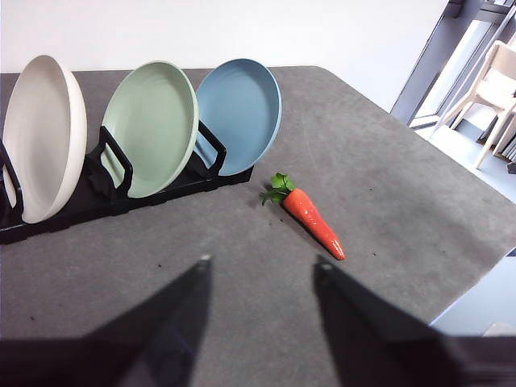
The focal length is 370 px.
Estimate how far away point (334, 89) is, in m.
1.127
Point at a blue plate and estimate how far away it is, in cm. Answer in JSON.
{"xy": [239, 97], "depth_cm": 63.9}
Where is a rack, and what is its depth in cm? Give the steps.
Pixel: (95, 199)
Opposite edges: (105, 128), (127, 211)
Span in pixels = √((127 - 105)² + (211 - 128)²) = 86 px
True span ≈ 12.7 cm
Distance = focal length · true span / span in pixels = 370 · 12.7 / 86 = 54.6 cm
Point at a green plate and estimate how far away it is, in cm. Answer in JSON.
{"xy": [151, 117], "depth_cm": 55.2}
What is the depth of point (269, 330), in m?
0.453
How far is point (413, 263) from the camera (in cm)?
62.8
